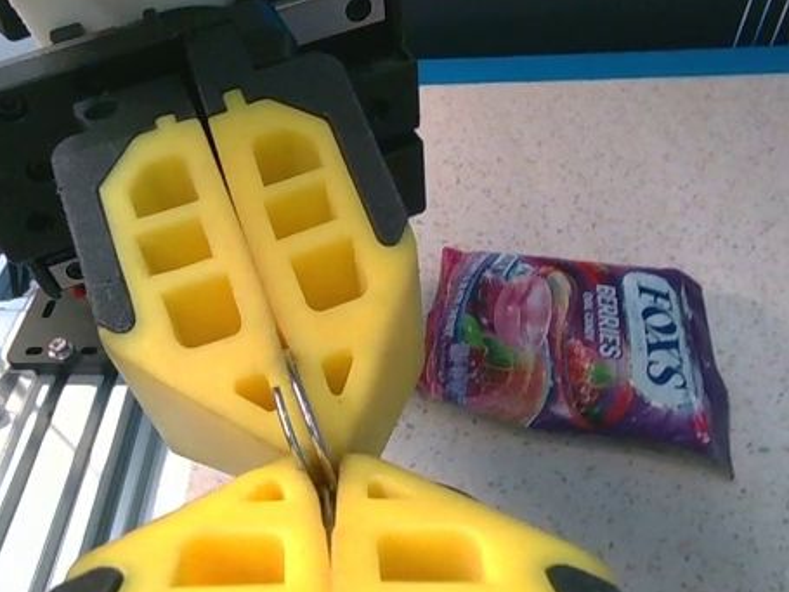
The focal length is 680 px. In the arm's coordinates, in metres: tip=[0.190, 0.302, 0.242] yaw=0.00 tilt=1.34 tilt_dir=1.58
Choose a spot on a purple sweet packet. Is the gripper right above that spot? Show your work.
Purple sweet packet: at (580, 339)
Going straight down, the gripper lands at: (331, 493)
Error right in the image ≈ 0.130 m
Error up in the image ≈ 0.200 m
Image right, in the arm's axes = (cos(yaw), sin(yaw)) = (cos(0.00), sin(0.00)) = (1.000, 0.000)
Image up, in the arm's axes = (-sin(yaw), cos(yaw)) = (0.000, 1.000)
Move = error right * image right + error up * image up = 0.130 * (1.000, 0.000) + 0.200 * (0.000, 1.000) = (0.130, 0.200) m
New position = tip + move = (0.190, 0.302) + (0.130, 0.200) = (0.320, 0.502) m
Distance to move = sqrt(0.130^2 + 0.200^2) = 0.239 m
Lined up (within 0.02 m)? 0.239 >= 0.02, so no
